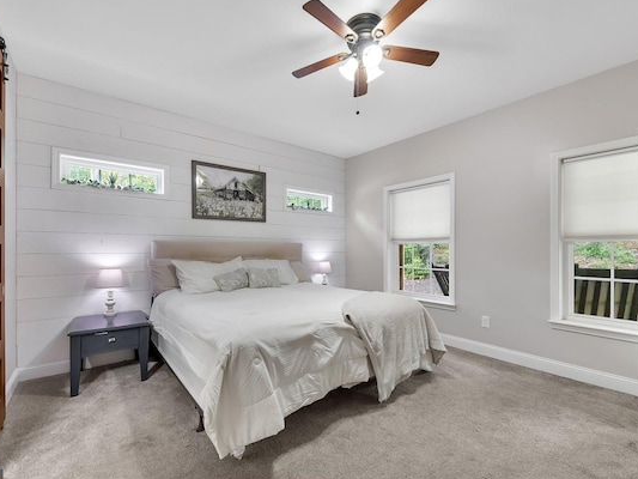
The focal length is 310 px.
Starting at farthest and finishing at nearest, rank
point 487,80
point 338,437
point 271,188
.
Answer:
1. point 271,188
2. point 487,80
3. point 338,437

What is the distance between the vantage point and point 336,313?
7.68 feet

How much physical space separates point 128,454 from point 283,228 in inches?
125

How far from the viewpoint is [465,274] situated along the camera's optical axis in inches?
147

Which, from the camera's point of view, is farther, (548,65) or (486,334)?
(486,334)

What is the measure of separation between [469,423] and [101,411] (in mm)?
2595

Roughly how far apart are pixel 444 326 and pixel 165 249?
3.45 metres

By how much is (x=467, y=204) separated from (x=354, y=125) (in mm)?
1674

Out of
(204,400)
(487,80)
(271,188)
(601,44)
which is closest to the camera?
(204,400)

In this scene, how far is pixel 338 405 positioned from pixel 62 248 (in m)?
2.87

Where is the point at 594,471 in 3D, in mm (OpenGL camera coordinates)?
(1464, -1235, -1706)

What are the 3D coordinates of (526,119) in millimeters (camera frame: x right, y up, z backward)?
(2116, 1234, -3253)

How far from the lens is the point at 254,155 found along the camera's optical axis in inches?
168

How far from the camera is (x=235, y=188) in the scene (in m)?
4.06

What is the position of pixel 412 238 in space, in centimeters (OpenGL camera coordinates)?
(129, 1, -438)

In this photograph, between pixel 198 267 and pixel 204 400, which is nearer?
pixel 204 400

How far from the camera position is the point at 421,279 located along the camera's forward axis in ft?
14.5

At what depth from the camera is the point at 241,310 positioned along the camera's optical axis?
2.31 metres

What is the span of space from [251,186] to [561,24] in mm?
3374

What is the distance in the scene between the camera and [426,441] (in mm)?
1928

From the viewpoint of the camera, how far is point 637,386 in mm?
2593

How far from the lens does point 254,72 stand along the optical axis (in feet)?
9.11

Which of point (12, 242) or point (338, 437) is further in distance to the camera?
point (12, 242)
